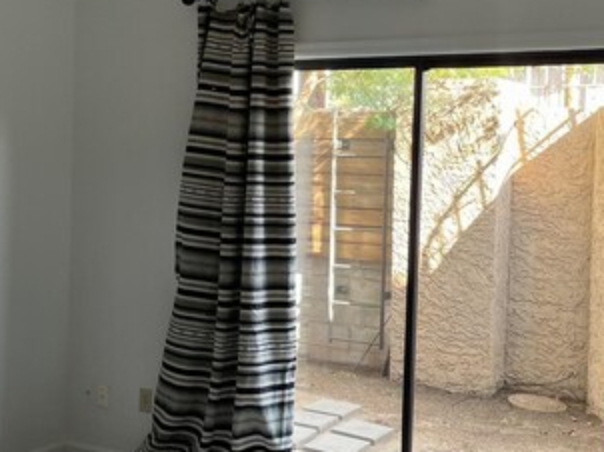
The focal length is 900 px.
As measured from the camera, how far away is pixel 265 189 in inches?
153

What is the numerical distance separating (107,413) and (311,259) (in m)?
1.33

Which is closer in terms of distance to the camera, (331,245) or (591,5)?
(591,5)

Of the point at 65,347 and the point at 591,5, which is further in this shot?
the point at 65,347

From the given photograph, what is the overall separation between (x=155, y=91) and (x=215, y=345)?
1.25 metres

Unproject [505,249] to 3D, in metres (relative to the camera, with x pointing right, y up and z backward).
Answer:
(0.81, -0.09, -3.66)

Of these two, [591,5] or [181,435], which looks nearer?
[591,5]

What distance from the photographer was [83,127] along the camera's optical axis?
4.47 meters

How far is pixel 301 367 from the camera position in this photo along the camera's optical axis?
413cm

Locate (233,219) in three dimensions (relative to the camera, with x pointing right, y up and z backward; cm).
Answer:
(-30, 3, -392)

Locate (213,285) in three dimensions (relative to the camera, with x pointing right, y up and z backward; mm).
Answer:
(-399, -263, -4019)

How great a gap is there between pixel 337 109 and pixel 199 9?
0.79 metres

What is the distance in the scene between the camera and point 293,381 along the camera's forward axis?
397 cm

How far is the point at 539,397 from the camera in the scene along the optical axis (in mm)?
3658

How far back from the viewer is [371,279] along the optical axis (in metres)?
3.93

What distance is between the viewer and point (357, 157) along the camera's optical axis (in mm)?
3938

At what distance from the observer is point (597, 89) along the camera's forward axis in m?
3.47

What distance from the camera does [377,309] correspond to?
154 inches

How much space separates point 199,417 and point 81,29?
1987mm

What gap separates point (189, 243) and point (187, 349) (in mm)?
479

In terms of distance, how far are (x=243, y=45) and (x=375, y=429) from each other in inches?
69.7
